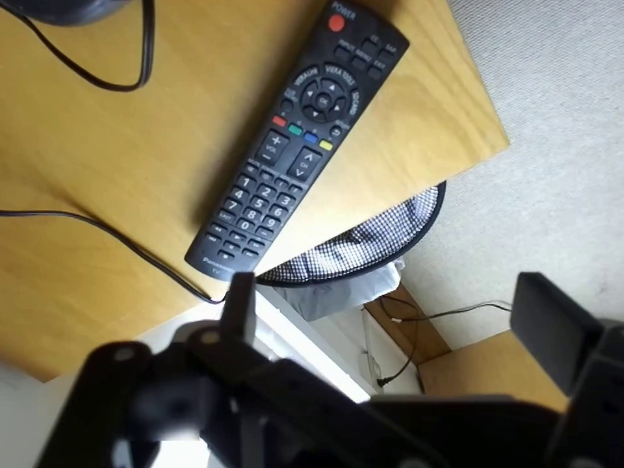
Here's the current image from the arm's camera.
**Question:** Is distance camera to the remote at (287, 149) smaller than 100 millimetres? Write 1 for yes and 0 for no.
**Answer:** 0

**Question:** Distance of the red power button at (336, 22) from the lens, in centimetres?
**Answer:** 25.3 centimetres.

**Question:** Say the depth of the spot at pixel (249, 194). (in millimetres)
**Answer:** 307 millimetres.

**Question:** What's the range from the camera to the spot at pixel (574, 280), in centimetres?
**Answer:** 145.9 centimetres.

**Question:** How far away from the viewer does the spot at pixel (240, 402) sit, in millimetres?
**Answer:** 94 millimetres.

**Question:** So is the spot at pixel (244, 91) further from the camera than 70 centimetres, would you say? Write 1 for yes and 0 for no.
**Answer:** 0

